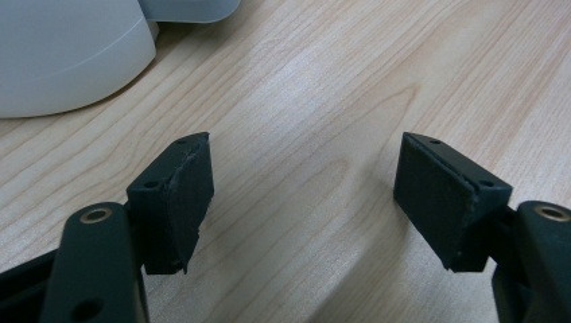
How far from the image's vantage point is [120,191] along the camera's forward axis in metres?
0.106

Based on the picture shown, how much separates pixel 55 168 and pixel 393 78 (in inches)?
5.61

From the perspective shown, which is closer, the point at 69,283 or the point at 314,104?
the point at 69,283

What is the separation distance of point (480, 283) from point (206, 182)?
0.093 m

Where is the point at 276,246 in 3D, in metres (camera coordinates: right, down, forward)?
(-0.003, 0.029, 0.098)

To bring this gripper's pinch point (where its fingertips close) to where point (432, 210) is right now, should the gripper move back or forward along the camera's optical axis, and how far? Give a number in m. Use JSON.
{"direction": "back", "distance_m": 0.034}

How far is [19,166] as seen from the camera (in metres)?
0.110

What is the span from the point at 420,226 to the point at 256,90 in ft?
0.274

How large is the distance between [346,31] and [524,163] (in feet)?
0.311

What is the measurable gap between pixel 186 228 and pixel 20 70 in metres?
0.083

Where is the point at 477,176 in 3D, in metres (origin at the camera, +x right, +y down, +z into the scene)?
(0.042, 0.003, 0.063)

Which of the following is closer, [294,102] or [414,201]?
[414,201]

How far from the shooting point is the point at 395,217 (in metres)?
0.103

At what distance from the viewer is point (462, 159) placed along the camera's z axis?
7.2 centimetres

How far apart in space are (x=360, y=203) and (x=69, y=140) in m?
0.115

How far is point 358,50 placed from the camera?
0.450 feet

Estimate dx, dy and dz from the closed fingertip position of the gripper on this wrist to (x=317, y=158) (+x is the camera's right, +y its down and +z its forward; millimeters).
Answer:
(7, 3, 5)

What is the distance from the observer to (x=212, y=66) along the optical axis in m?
0.132

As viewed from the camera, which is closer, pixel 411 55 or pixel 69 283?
pixel 69 283

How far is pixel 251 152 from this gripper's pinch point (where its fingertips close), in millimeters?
19

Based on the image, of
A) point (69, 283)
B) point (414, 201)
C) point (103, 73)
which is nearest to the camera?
point (69, 283)

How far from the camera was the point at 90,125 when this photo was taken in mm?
118

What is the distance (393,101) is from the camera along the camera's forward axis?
125 mm

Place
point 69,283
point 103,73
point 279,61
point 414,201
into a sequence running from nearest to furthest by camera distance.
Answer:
point 69,283
point 414,201
point 103,73
point 279,61

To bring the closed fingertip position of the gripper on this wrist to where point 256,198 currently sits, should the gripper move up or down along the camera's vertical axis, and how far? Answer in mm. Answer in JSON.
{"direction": "down", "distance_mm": 18}

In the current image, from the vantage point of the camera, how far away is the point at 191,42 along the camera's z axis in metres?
0.138

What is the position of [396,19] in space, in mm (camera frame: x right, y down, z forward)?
(56, -72, 147)
